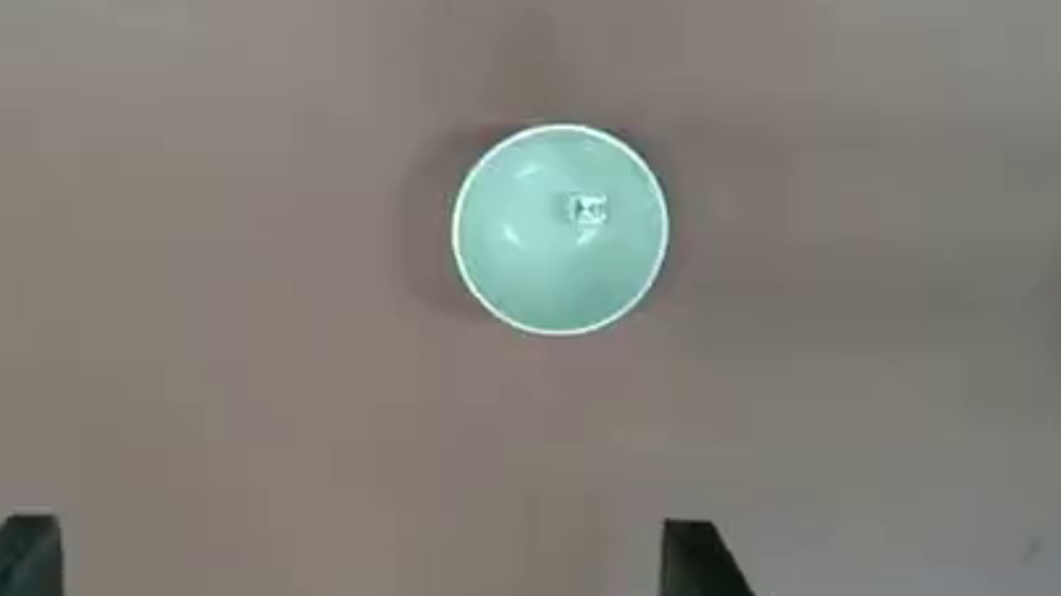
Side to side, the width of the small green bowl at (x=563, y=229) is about 12.6 cm.
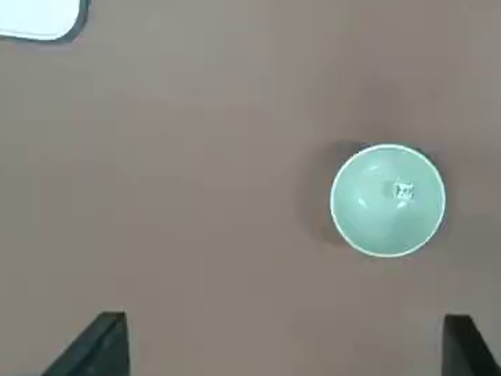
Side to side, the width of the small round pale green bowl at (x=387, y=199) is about 12.4 cm.
